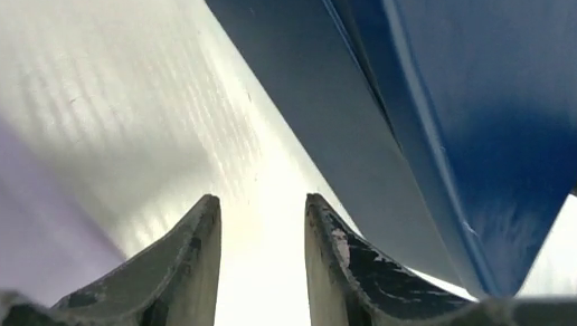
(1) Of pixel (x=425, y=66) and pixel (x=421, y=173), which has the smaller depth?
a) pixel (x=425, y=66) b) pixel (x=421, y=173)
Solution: a)
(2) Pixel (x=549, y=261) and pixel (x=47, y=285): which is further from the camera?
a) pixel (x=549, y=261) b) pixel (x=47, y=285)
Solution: a)
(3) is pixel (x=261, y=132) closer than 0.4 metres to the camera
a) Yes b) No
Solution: a)
